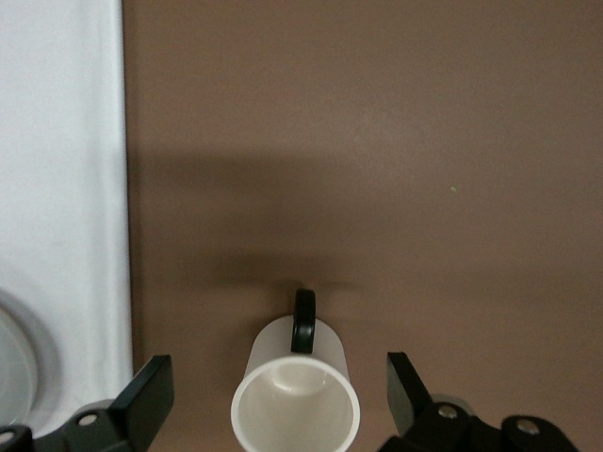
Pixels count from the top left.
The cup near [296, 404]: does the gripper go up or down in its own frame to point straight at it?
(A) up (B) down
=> B
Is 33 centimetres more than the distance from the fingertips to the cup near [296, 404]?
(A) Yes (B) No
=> A
